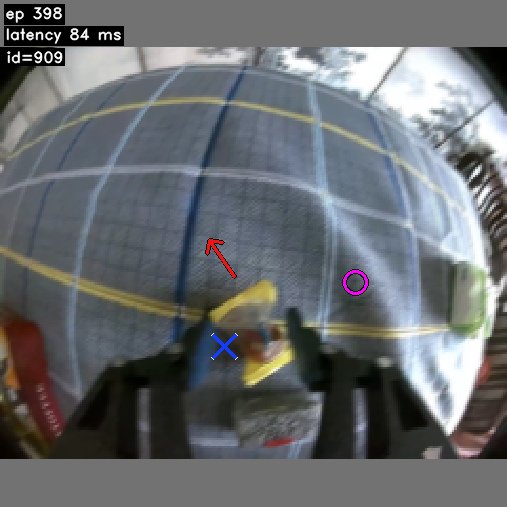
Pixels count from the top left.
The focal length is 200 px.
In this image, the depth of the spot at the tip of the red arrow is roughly 13.2 cm.
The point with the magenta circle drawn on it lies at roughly 13.1 cm from the camera.
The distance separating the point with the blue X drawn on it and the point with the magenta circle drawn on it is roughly 10.5 cm.
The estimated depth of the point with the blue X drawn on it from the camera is 12.2 cm.
